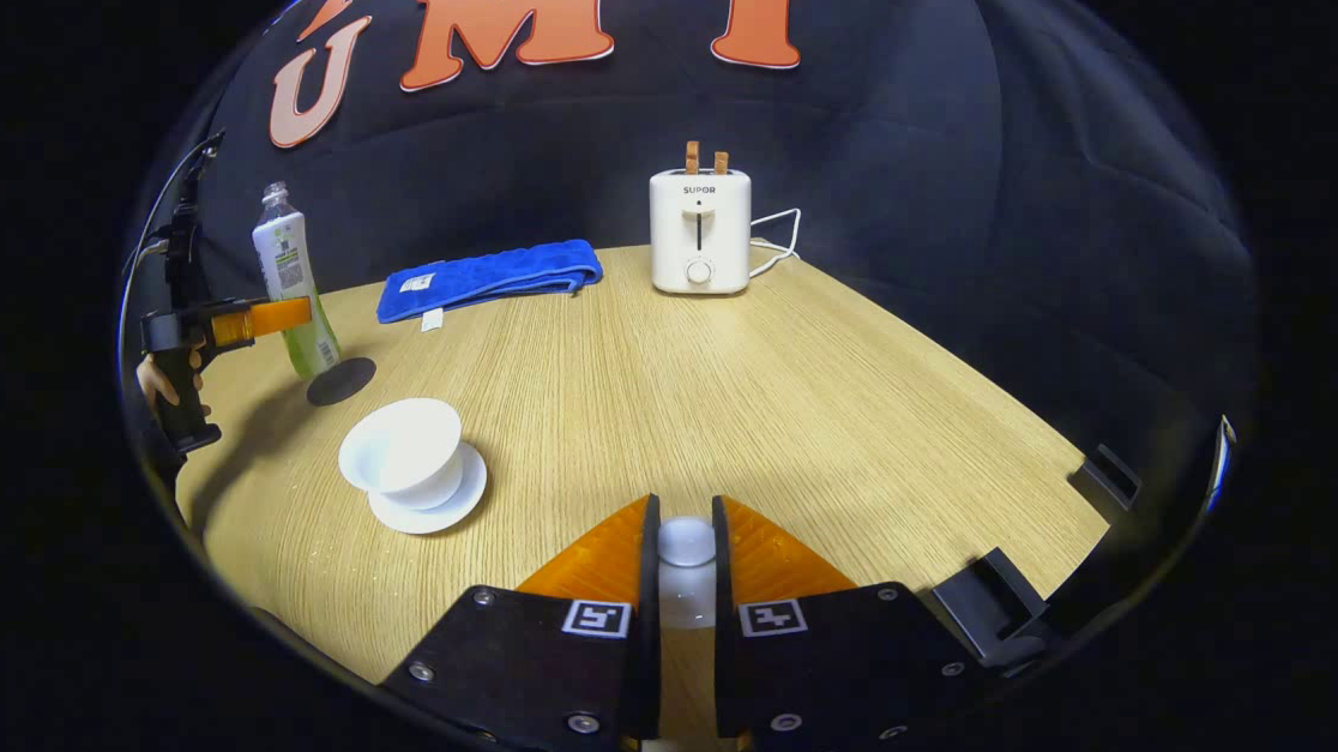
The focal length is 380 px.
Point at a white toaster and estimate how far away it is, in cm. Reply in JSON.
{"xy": [701, 202], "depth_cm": 42.6}
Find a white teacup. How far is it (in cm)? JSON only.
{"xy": [397, 457], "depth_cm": 17.5}
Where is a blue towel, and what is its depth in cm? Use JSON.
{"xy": [552, 268], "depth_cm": 52.5}
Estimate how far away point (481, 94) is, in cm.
44.5
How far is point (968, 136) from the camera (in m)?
0.478
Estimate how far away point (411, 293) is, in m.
0.459
